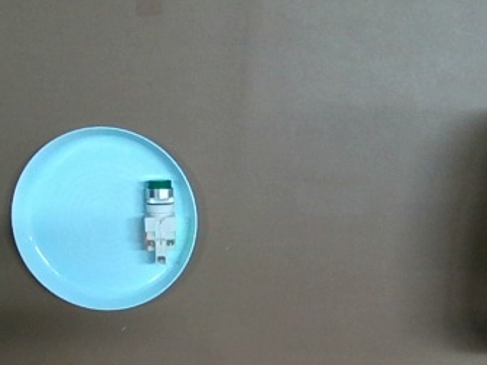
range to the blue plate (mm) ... 574
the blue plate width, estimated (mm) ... 186
